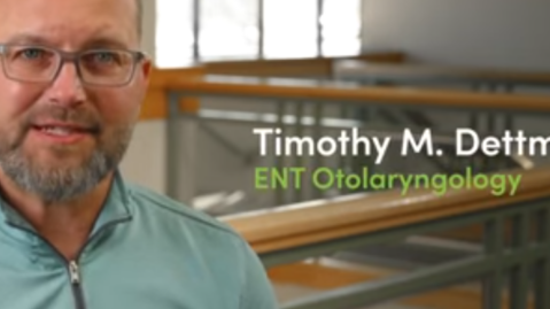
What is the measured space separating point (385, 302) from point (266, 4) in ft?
33.0

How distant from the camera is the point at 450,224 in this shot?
2817mm

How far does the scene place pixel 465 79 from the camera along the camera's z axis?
907cm

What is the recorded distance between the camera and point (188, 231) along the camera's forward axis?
151 centimetres

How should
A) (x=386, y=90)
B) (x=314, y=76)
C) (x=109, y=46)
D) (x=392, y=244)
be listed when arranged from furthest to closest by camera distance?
(x=314, y=76)
(x=386, y=90)
(x=392, y=244)
(x=109, y=46)

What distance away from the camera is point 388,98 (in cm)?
526

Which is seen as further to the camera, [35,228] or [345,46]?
[345,46]

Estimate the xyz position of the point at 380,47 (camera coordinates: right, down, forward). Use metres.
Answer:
(1.07, -1.09, 13.60)

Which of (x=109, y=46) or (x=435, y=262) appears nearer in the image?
(x=109, y=46)

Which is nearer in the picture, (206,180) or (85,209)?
(85,209)

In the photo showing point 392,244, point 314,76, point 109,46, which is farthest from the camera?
point 314,76

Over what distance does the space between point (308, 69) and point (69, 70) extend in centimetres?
1112

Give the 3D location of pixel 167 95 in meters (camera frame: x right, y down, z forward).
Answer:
(-0.48, -0.26, 5.85)

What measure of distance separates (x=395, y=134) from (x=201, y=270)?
379cm

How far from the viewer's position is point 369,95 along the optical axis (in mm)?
5350

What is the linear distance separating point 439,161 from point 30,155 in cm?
390

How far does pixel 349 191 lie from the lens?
18.5 ft

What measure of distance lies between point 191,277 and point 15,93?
0.28 m

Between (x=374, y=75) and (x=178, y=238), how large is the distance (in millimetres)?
8010

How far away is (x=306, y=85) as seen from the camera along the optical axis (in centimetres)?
559

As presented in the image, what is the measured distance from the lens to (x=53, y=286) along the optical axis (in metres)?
1.38

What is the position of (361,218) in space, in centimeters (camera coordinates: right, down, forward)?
(16, 12, 251)

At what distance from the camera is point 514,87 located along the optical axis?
8.96m
